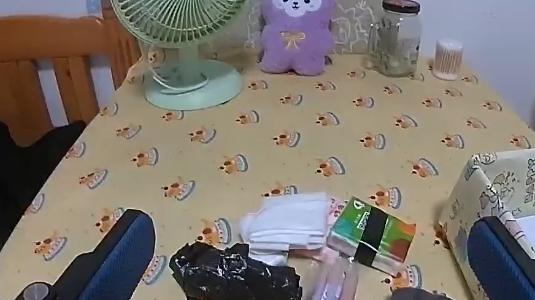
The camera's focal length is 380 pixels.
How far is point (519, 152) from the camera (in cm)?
32.2
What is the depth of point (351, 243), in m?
0.32
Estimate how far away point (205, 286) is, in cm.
26.4
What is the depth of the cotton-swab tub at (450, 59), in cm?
75.1
